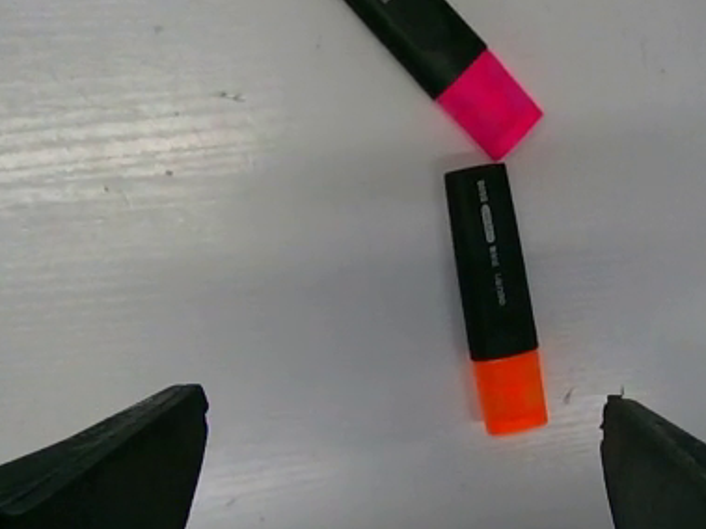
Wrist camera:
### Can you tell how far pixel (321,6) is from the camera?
26.7 cm.

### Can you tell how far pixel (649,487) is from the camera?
10.9 cm.

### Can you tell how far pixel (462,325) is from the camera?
28.7 cm.

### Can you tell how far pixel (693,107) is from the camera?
28.7 cm.

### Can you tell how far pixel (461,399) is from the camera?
29.0 cm.

